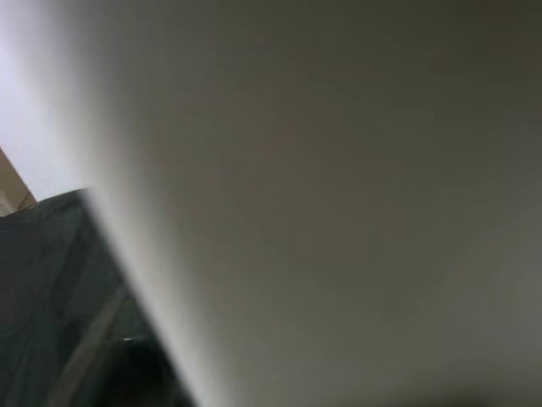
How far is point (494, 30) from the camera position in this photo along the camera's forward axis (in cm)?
12.3

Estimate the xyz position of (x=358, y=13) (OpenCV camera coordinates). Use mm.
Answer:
(29, -64, 115)

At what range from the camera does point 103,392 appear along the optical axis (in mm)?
70

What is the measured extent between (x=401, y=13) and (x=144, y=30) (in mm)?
89

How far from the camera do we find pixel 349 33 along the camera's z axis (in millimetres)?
94

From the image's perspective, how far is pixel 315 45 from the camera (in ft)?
0.300

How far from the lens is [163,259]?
0.159m

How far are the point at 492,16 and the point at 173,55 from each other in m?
0.115

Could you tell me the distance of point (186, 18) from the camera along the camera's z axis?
110mm

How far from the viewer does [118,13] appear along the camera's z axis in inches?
4.39

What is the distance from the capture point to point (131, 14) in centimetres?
9.7

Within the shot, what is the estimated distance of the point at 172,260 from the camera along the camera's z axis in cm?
15.6

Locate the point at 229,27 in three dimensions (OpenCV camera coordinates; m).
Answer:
(-0.017, -0.066, 0.129)

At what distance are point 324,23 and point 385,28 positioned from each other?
0.023m

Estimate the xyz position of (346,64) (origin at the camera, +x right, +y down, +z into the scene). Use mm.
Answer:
(19, -36, 89)

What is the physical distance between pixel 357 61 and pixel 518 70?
79mm
